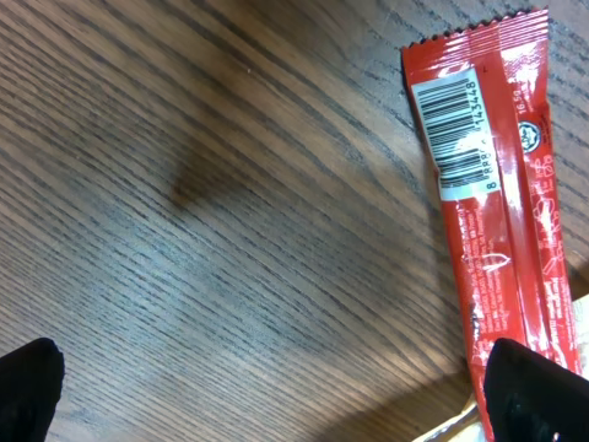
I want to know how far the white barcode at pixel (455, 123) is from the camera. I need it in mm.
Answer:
104 mm.
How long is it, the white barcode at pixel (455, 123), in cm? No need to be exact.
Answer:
3 cm.
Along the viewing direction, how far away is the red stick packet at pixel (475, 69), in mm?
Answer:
100 mm.
